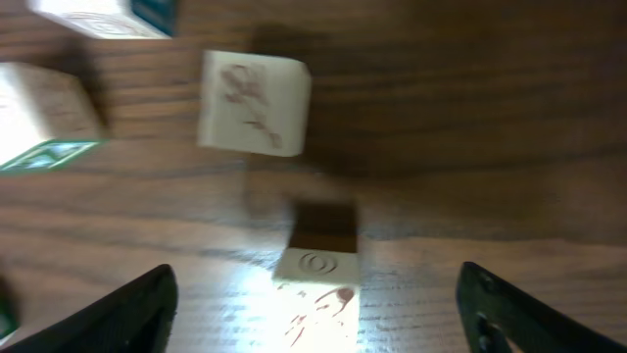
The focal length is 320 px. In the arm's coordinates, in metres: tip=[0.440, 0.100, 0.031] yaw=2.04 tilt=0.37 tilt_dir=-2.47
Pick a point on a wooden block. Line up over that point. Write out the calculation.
Wooden block: pixel (316, 274)
Going straight down, the gripper lands at: (313, 272)
Offset right in the image ≈ 0.001 m
Offset up in the image ≈ -0.002 m
Image right, in the arm's axes = (cos(yaw), sin(yaw)) = (cos(2.04), sin(2.04)) = (-0.452, 0.892)
Image up, in the arm's axes = (-sin(yaw), cos(yaw)) = (-0.892, -0.452)
Move = offset right × image right + offset up × image up = 0.001 × (-0.452, 0.892) + (-0.002) × (-0.892, -0.452) = (0.001, 0.002) m
New position = tip + move = (0.440, 0.100) + (0.001, 0.002) = (0.441, 0.102) m
Length of the move = √(0.001² + 0.002²) = 0.002 m
Already lined up (within 0.02 m)? 0.002 < 0.02, so yes
